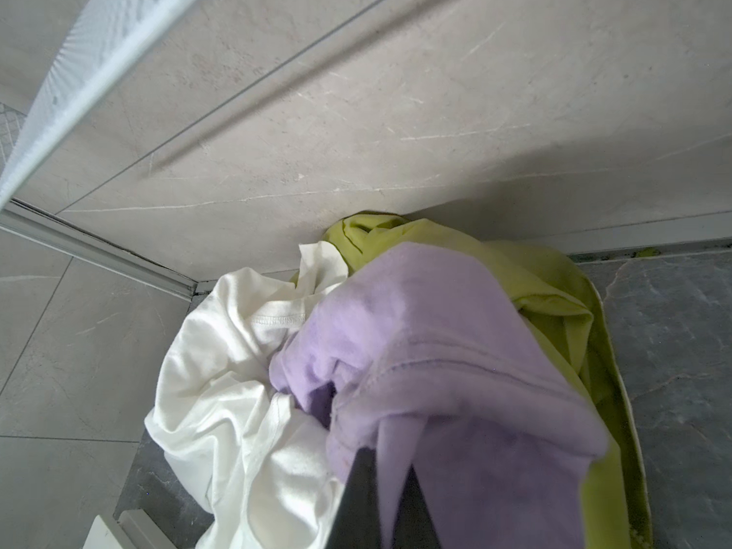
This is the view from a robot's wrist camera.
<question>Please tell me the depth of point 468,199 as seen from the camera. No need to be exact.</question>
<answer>Point 468,199 sits about 29 centimeters away.</answer>
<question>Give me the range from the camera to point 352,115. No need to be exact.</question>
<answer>I'd estimate 24 centimeters.</answer>
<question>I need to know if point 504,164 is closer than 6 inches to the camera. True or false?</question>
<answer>False.</answer>
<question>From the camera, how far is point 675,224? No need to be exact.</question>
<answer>Depth: 25 centimeters.</answer>
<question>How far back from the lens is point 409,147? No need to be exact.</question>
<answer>It's 25 centimeters away.</answer>
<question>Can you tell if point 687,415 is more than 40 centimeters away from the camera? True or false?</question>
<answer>False.</answer>
